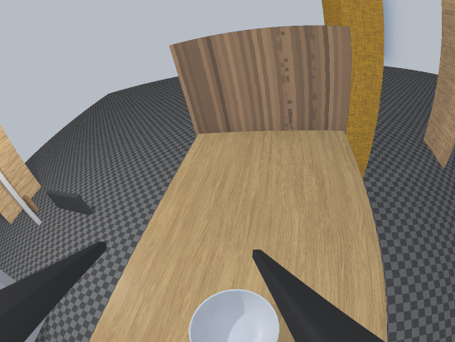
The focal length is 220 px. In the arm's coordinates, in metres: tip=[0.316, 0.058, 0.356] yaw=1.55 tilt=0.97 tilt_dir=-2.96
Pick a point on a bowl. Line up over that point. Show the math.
Bowl: at (234, 330)
Spot straight below the gripper: (237, 332)
Offset right in the image ≈ -0.005 m
Offset up in the image ≈ 0.004 m
Image right, in the arm's axes = (cos(yaw), sin(yaw)) = (cos(1.55), sin(1.55)) = (0.021, 1.000)
Image up, in the arm's axes = (-sin(yaw), cos(yaw)) = (-1.000, 0.021)
Move = offset right · image right + offset up · image up = -0.005 · (0.021, 1.000) + 0.004 · (-1.000, 0.021) = (-0.004, -0.005) m
Target = tip + move = (0.316, 0.058) + (-0.004, -0.005) = (0.312, 0.053) m
Length of the move = √((-0.004)² + (-0.005)²) = 0.006 m
Lined up before moving (within 0.02 m)? 0.006 < 0.02, so yes
